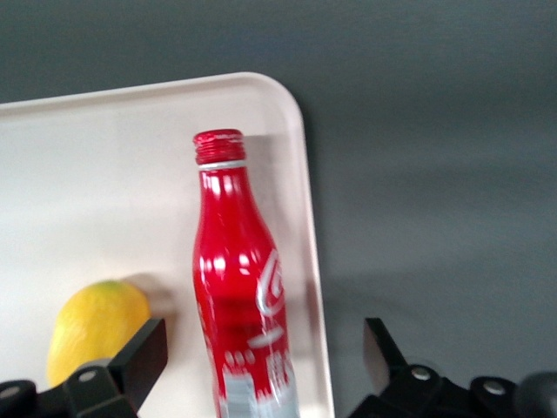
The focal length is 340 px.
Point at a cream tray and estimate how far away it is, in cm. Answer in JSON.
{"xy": [87, 174], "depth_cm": 22.2}
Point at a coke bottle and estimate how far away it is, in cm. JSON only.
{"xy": [239, 295], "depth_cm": 16.4}
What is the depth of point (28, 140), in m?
0.220
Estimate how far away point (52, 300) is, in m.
0.231
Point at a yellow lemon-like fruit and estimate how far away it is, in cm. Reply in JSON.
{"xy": [91, 327], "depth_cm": 18.5}
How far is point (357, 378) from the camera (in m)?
0.235
